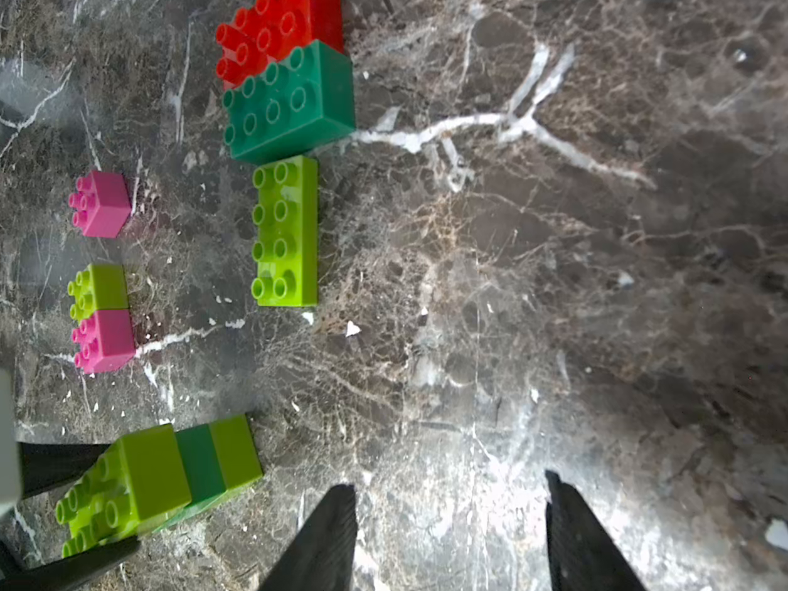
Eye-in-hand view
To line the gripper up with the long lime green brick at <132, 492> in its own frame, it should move 11.8 centimetres to the left and 5.5 centimetres down.
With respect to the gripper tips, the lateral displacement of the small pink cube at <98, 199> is 23.8 centimetres to the left.
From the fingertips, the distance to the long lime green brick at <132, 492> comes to 13.7 centimetres.
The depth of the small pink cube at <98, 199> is 28.5 centimetres.
